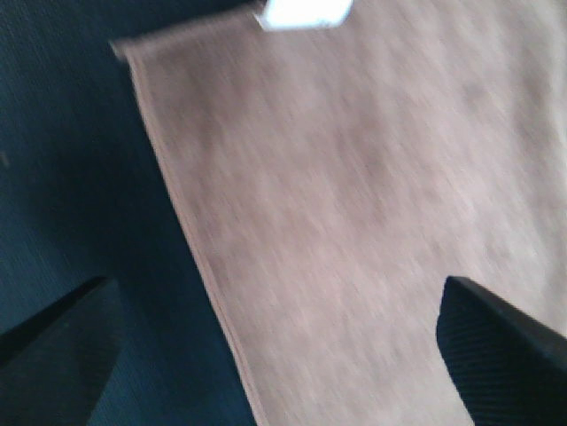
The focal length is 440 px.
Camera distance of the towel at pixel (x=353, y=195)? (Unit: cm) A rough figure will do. 19 centimetres
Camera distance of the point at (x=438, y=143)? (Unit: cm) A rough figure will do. 19 centimetres
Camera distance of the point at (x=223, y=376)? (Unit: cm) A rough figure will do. 19 centimetres
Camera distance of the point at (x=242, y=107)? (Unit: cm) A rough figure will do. 17 centimetres
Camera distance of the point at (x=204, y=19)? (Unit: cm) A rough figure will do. 16 centimetres
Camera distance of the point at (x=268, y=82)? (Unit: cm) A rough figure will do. 17 centimetres
